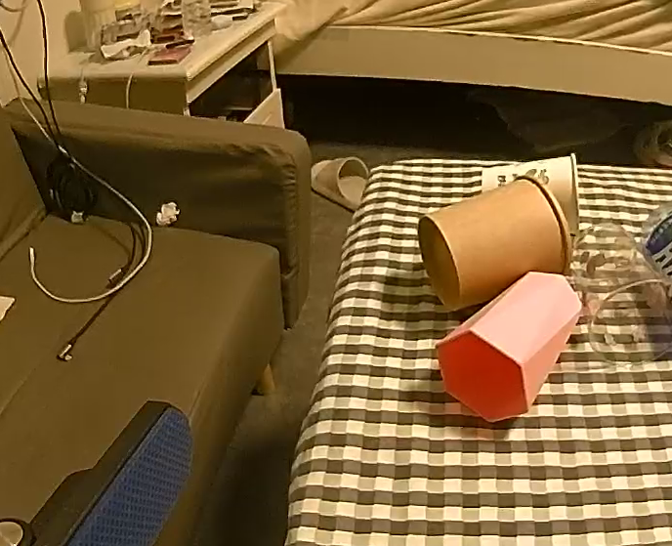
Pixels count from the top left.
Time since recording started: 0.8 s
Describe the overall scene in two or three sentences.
This is a cluttered indoor room with a dark sofa on the left, holding some loose cables, and a surface covered in checkered cloth on the right. Several cups and clear plastic items lie on the cloth. Behind them are a small white cabinet with clutter on top and what looks like a bed.
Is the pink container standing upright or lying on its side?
Lying on its side
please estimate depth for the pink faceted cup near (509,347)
Approximately 33.2 centimeters.
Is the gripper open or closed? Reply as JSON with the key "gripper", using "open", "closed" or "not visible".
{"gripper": "not visible"}
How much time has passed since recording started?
0.8 seconds have passed since recording started.
